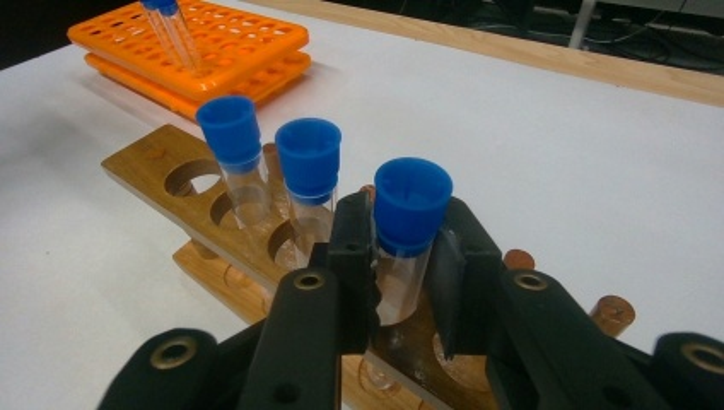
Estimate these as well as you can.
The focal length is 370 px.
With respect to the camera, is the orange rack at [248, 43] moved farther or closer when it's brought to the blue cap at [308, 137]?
Closer
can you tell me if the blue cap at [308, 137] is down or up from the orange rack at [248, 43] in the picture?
Down
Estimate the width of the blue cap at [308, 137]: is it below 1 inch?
Yep
